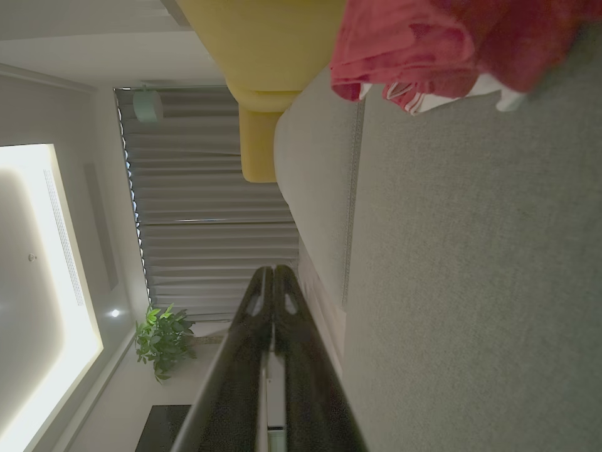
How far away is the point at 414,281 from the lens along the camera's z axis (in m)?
0.242

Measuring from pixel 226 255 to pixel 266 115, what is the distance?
191.8 centimetres

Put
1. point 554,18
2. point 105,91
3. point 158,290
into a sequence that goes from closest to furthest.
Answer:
point 554,18 < point 105,91 < point 158,290

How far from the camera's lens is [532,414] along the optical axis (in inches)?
5.59

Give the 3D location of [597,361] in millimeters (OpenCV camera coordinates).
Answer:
(112, 51, 118)

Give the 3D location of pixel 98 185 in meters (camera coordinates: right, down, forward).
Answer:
(-2.295, -0.466, 3.326)

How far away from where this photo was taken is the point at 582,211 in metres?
0.127

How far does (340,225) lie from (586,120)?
19.61 inches

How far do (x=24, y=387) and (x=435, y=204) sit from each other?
3.436 m

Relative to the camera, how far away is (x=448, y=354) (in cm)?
20.0

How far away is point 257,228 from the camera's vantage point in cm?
385.4

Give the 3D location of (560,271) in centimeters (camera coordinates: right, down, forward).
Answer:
(10.8, 1.9, 13.5)

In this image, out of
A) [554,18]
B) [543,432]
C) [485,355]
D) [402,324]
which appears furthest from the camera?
[402,324]

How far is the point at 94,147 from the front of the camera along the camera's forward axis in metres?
3.282

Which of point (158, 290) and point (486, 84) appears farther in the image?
point (158, 290)

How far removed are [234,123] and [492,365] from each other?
3.647 m

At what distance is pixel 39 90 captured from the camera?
247.5 cm

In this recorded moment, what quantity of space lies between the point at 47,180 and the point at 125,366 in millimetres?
2053

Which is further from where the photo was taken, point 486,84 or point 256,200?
point 256,200

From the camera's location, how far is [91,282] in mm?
3117

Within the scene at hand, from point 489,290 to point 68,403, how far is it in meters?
3.601

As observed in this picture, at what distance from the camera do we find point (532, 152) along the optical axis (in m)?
0.149

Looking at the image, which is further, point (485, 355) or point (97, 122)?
point (97, 122)
